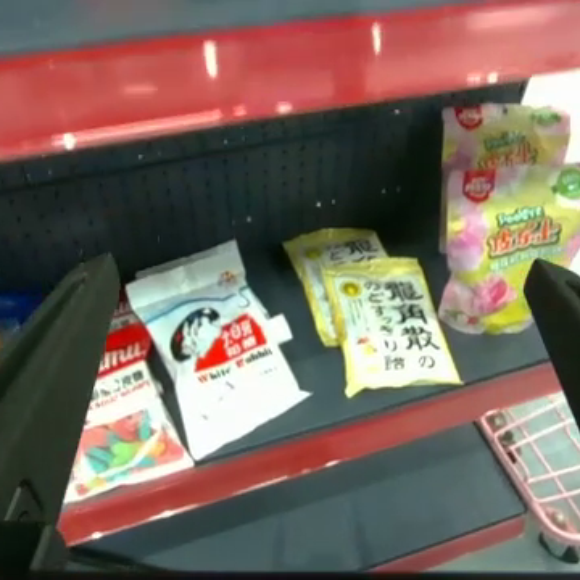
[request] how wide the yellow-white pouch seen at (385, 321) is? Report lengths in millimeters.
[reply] 123 millimeters
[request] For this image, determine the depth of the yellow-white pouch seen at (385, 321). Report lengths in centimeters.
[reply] 62.5 centimeters
